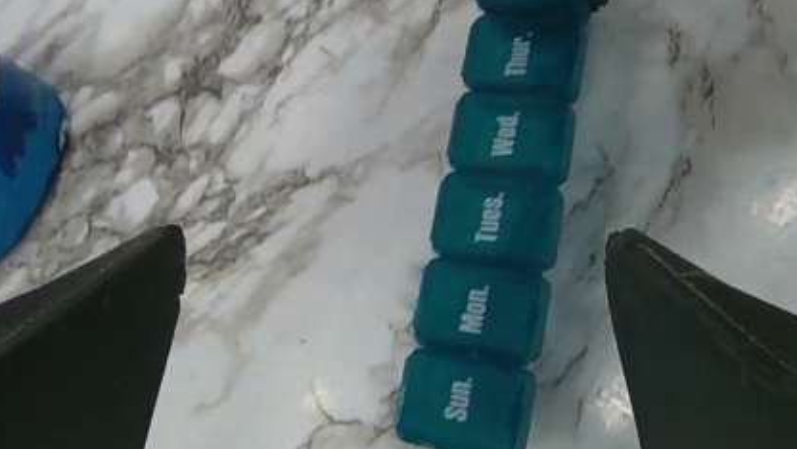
Fingertips to the strip at (512,127): how far?
About 0.106m from the strip at (512,127).
